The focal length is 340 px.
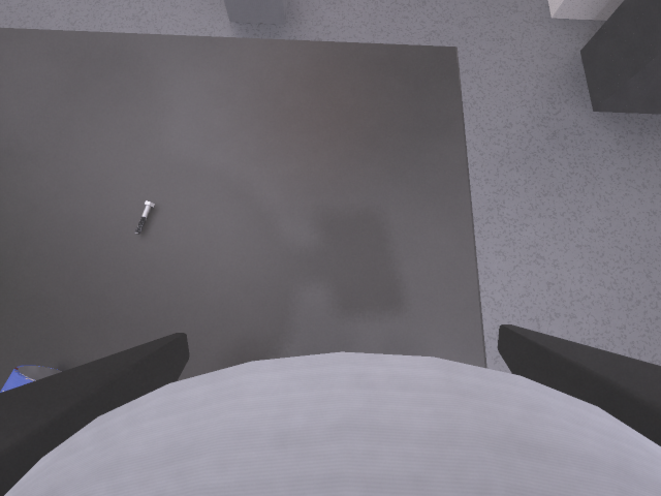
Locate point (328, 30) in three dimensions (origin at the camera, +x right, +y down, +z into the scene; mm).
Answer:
(-6, -833, 1316)

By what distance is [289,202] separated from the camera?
7.70 inches

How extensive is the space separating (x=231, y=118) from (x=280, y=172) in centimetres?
4.8

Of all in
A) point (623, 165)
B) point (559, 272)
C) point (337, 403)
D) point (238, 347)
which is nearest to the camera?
point (337, 403)

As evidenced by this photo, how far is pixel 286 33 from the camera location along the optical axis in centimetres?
130.8

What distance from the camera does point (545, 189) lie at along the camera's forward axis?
1.147 m

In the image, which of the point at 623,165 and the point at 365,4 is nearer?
the point at 623,165

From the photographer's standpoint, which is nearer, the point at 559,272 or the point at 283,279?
the point at 283,279

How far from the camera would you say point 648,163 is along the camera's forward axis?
1.183 m

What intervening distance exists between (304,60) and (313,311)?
162 mm

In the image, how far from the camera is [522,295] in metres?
1.046

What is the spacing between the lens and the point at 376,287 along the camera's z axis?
0.183 m

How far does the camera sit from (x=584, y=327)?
1.023m

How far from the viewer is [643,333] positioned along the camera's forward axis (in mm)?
1022

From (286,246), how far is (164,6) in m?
1.600

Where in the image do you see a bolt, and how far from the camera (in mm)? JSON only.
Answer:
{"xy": [145, 216], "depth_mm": 188}

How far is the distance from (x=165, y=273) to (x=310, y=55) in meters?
0.164

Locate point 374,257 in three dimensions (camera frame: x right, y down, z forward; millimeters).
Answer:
(24, 5, 187)
